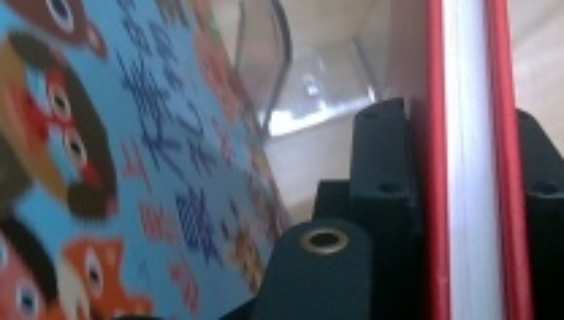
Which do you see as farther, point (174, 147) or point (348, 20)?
point (348, 20)

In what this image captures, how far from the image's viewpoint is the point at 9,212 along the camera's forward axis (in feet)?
0.360

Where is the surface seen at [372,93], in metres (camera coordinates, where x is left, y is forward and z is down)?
(-0.059, 0.370, -0.042)

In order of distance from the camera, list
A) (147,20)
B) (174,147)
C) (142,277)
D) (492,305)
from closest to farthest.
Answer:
(492,305) → (142,277) → (174,147) → (147,20)

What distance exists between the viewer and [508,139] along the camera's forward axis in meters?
0.079

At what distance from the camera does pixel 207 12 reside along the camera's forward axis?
0.340 meters

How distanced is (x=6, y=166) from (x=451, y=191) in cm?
7.9

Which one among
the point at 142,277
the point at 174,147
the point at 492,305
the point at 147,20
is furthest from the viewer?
the point at 147,20

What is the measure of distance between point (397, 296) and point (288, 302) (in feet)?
0.077

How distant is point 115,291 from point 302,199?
221mm

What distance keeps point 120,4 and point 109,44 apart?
0.095ft

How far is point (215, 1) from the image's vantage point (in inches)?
14.39

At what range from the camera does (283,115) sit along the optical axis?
1.176 feet

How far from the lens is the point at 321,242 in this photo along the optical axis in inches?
3.14

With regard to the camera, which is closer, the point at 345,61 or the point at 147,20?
the point at 147,20

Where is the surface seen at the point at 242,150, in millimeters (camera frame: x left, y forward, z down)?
(17, 292, -5)

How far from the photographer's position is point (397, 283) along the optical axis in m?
0.083

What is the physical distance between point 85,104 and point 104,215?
0.098 feet

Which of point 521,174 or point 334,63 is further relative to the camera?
point 334,63

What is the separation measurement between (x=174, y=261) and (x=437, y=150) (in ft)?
0.337

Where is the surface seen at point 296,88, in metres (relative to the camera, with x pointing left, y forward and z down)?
(-0.011, 0.364, -0.044)

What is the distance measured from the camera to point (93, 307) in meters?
0.121

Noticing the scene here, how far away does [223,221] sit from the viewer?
22.1 cm
